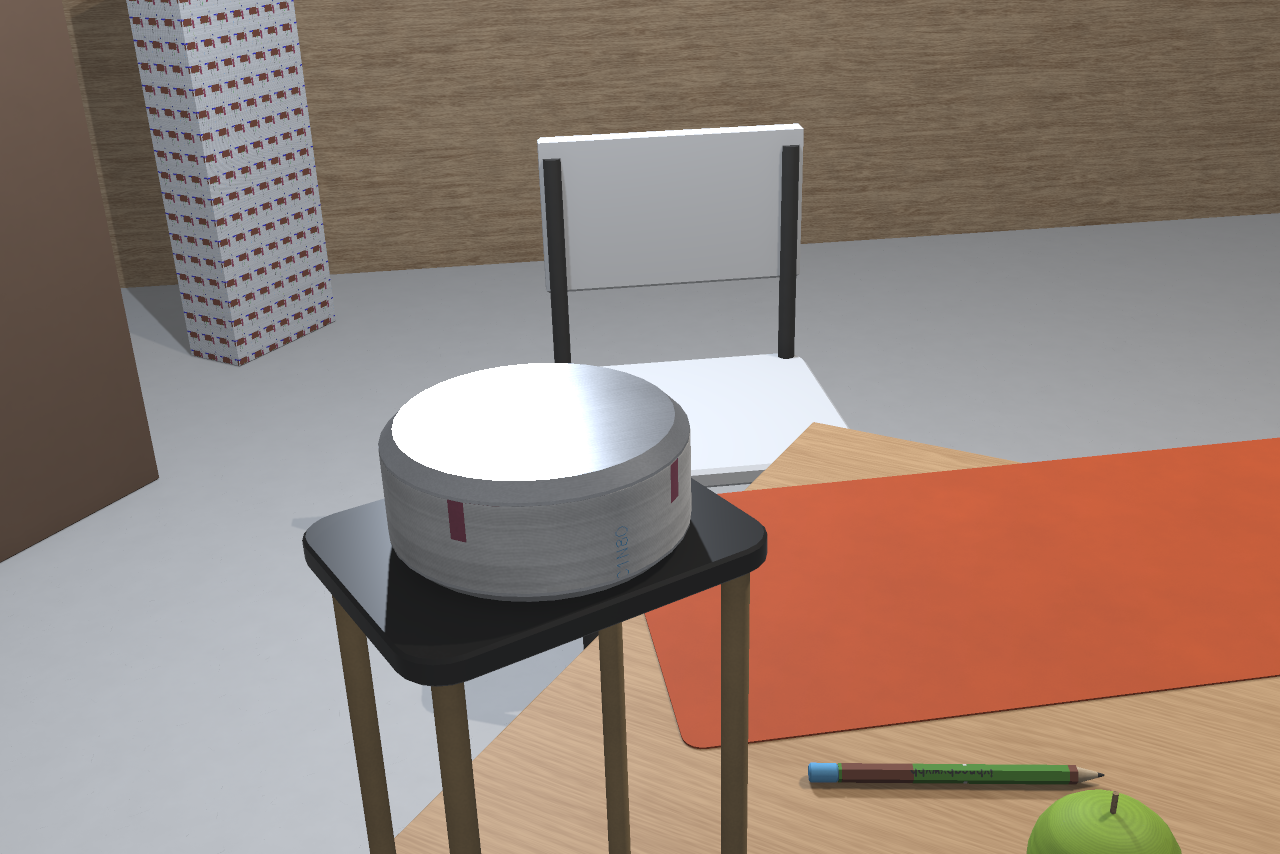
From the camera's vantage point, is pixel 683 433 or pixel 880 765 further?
pixel 880 765

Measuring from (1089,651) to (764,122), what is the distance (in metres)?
3.573

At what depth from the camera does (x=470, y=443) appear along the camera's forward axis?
0.341 meters

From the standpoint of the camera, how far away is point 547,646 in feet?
1.076

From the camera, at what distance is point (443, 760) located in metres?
0.332

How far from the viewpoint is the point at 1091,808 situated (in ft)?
1.810

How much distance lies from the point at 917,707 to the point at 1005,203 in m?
3.920

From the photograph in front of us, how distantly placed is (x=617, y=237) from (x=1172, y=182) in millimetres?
3011

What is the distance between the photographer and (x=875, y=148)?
423.2 cm

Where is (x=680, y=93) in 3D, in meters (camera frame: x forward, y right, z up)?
(4.076, 0.127, 1.043)

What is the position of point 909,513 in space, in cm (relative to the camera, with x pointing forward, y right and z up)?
(90.5, 18.7, -6.0)

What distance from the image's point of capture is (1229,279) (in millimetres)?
3902

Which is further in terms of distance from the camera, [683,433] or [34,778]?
[34,778]

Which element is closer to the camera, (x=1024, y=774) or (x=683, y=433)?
(x=683, y=433)

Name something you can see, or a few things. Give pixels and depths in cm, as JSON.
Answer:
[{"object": "can", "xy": [536, 480], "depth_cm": 32.1}]

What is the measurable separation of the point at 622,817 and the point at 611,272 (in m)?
1.685

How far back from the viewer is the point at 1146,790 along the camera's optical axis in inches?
25.44

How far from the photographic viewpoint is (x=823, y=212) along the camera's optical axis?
14.106 feet
